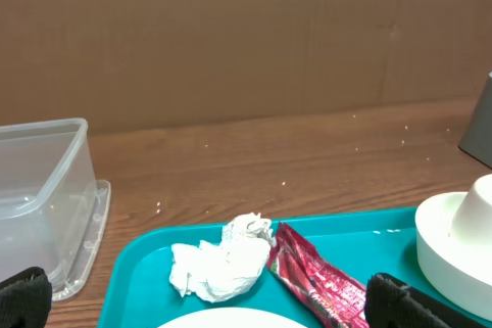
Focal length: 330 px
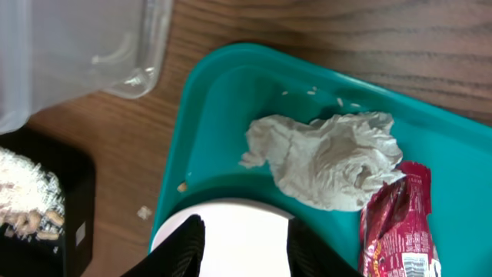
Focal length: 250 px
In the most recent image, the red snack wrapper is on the right.
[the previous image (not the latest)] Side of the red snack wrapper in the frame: right.
